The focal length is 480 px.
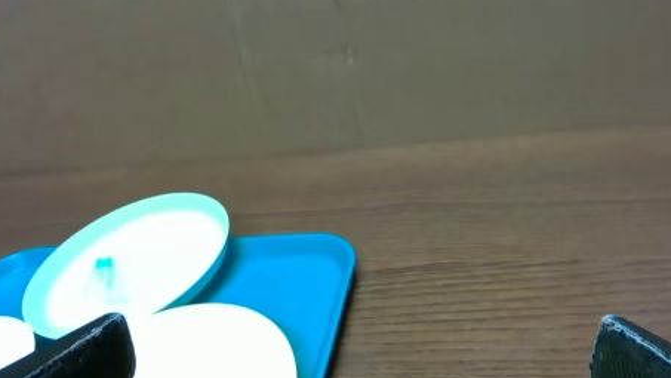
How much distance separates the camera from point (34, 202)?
2.369 feet

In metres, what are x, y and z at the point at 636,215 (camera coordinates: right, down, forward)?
(0.262, 0.023, 0.405)

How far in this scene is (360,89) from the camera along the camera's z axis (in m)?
0.621

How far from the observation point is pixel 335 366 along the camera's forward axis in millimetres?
334

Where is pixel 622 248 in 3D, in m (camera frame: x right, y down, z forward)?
(0.230, 0.047, 0.373)

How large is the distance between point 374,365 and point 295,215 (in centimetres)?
23.3

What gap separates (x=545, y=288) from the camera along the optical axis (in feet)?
1.164

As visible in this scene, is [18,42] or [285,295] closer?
[285,295]

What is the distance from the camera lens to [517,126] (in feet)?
1.934

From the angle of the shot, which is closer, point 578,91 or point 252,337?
point 252,337

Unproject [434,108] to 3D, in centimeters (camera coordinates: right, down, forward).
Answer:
(12.8, -10.3, 60.6)

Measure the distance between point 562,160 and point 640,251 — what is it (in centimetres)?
16.8

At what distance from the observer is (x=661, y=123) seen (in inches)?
21.35

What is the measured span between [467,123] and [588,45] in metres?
0.165

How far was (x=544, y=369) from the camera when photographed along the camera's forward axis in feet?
0.968

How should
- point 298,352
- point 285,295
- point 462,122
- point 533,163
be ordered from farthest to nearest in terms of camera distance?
1. point 462,122
2. point 533,163
3. point 285,295
4. point 298,352

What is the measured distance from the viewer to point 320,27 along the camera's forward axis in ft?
1.956

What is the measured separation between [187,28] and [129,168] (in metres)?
0.255

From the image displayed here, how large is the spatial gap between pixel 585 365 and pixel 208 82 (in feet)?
1.863

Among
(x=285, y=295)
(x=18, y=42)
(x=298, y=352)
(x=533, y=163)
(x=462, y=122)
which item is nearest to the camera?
(x=298, y=352)

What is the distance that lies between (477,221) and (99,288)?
358 millimetres

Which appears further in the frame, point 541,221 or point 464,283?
point 541,221

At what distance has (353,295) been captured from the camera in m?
0.395
